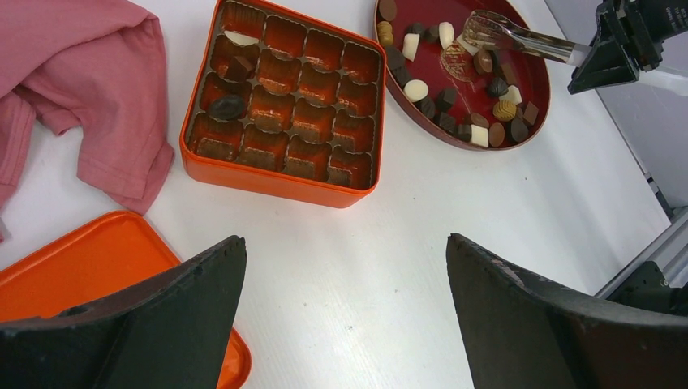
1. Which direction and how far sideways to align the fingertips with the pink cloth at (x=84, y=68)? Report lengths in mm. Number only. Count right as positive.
-211
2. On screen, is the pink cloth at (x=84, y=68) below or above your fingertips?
above
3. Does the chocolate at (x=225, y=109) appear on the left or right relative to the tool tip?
left
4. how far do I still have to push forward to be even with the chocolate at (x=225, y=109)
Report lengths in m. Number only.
0.196
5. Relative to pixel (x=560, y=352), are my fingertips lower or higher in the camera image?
higher
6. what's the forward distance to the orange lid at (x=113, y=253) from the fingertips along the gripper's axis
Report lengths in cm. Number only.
7.0
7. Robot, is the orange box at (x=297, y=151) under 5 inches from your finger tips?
no
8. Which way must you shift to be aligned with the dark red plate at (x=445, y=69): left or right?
right
